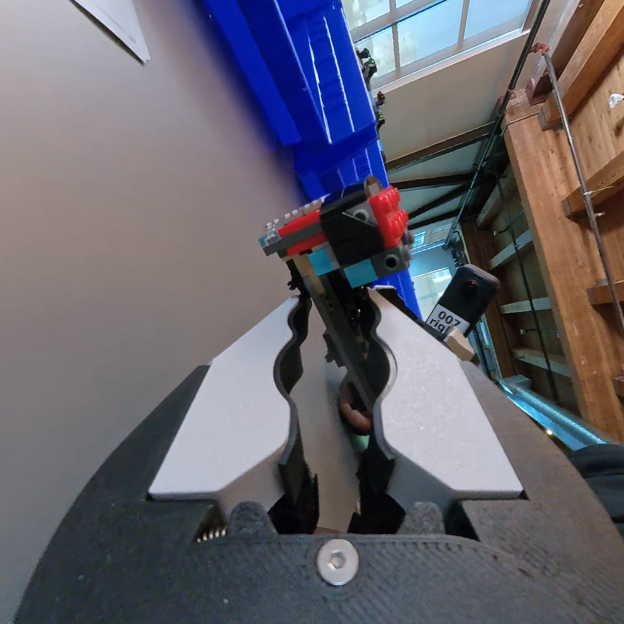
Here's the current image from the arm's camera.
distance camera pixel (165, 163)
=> 16.9 cm
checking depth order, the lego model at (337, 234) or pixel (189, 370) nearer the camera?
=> the lego model at (337, 234)
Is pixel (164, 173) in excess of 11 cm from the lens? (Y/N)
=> Y
